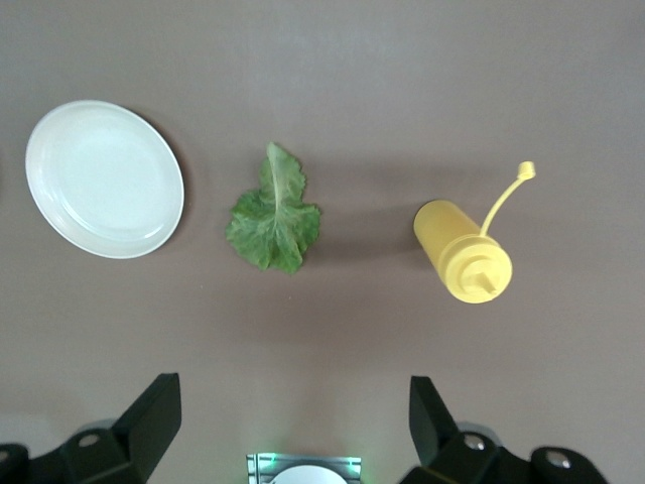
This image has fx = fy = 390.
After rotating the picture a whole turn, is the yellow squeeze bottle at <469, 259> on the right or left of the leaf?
right
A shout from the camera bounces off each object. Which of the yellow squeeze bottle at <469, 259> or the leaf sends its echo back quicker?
the yellow squeeze bottle
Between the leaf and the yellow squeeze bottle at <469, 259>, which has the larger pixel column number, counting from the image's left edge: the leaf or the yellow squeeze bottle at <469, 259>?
the yellow squeeze bottle
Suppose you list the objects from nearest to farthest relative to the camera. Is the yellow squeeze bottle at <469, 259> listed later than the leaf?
no
